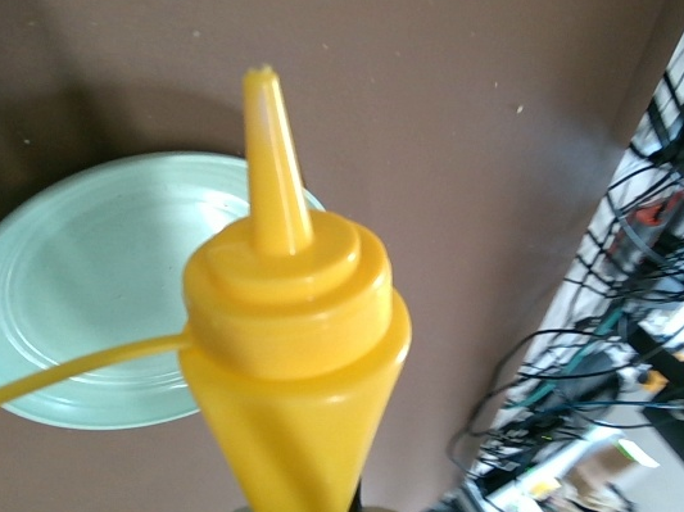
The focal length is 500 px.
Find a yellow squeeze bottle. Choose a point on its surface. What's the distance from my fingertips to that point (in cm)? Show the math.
Where the fingertips would meet: pixel (327, 487), depth ≈ 16.4 cm
Yellow squeeze bottle: pixel (298, 329), depth ≈ 8.2 cm
Ahead = object depth - fingertip depth = 8.2 - 16.4 = -8.2 cm
Right of the fingertips ≈ 0.1 cm
Down from the fingertips ≈ -5.6 cm
Distance = √(ahead² + right² + down²) = √((-8.2)² + 0.1² + (-5.6)²) = 9.9 cm
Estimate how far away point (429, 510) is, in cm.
112.2
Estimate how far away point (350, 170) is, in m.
0.304
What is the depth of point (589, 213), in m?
0.504
